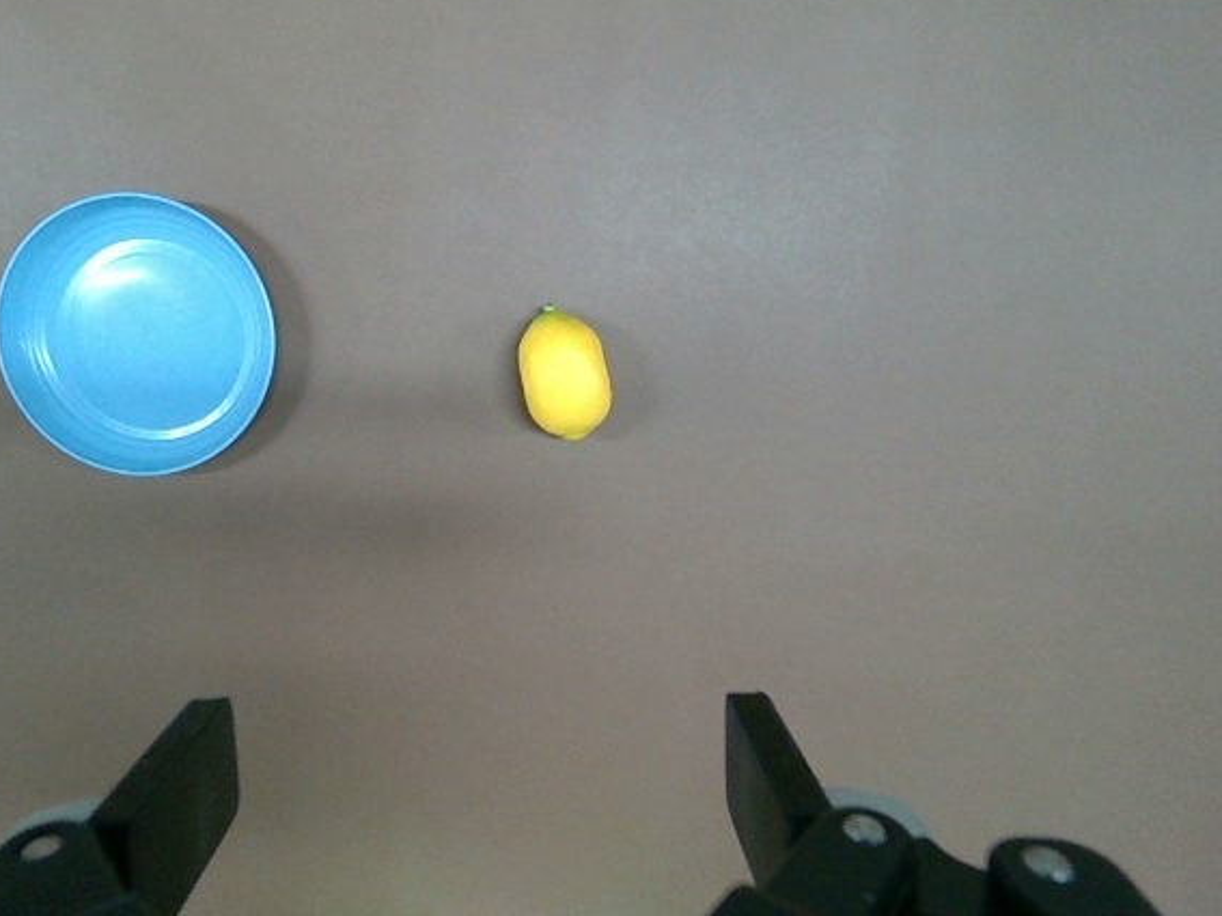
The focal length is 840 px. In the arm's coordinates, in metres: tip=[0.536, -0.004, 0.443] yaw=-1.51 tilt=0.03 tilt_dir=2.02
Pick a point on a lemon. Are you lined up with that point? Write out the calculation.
Lemon: at (563, 367)
Where the gripper would land: (534, 414)
Offset right in the picture: about 0.019 m
Offset up in the picture: about 0.032 m
Picture right, in the arm's axes = (cos(yaw), sin(yaw)) = (cos(-1.51), sin(-1.51)) = (0.061, -0.998)
Picture up, in the arm's axes = (-sin(yaw), cos(yaw)) = (0.998, 0.061)
Move = offset right * picture right + offset up * picture up = 0.019 * (0.061, -0.998) + 0.032 * (0.998, 0.061) = (0.033, -0.017) m
Goal = tip + move = (0.536, -0.004) + (0.033, -0.017) = (0.569, -0.021) m
Length of the move = sqrt(0.033^2 + (-0.017)^2) = 0.037 m
Lined up (within 0.02 m)? 0.037 >= 0.02, so no
